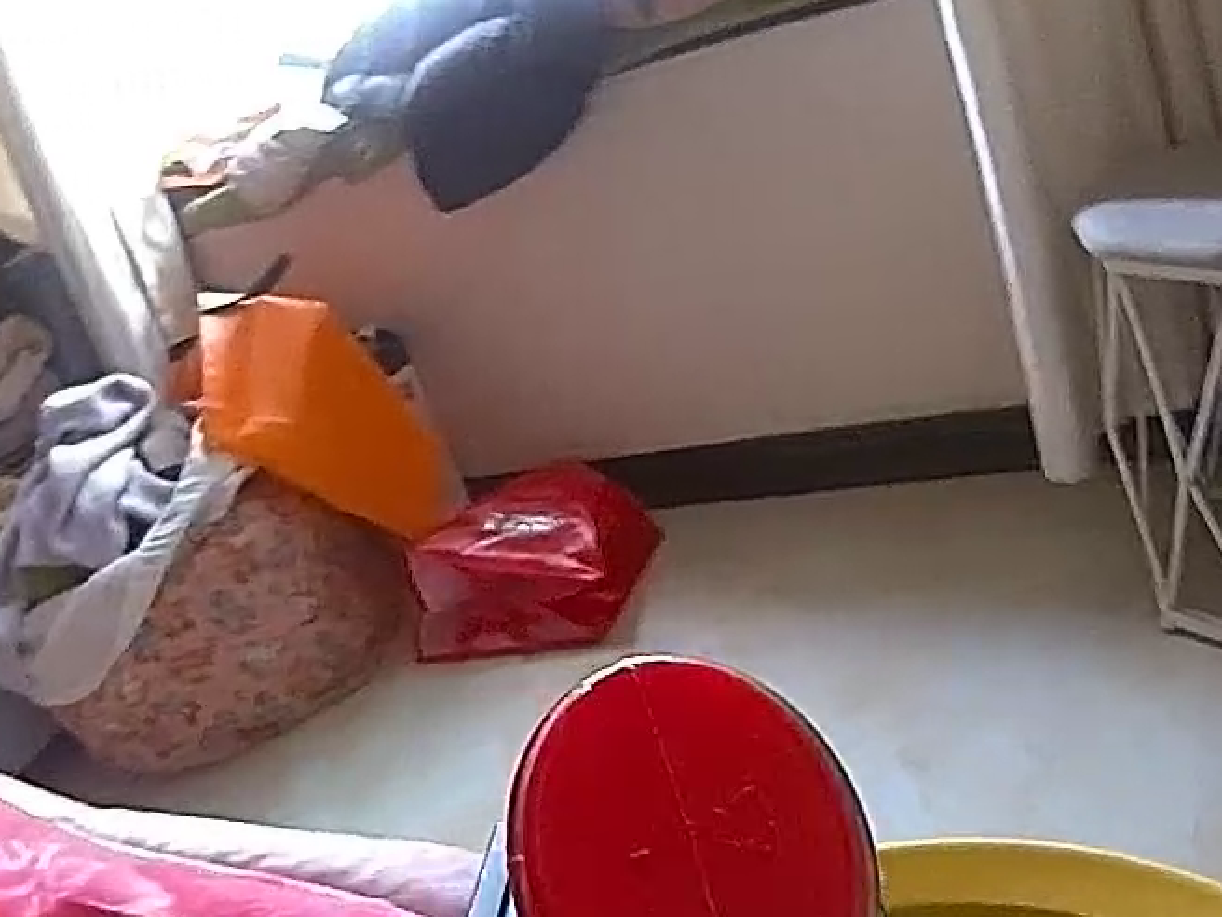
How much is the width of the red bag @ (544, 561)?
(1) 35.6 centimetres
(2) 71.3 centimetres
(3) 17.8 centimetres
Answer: (1)
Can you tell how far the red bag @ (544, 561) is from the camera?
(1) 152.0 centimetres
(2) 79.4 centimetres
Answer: (1)
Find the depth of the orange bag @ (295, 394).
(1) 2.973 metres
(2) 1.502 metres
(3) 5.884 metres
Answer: (2)
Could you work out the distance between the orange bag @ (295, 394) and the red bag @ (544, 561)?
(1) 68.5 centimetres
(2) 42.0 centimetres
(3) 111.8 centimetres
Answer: (2)
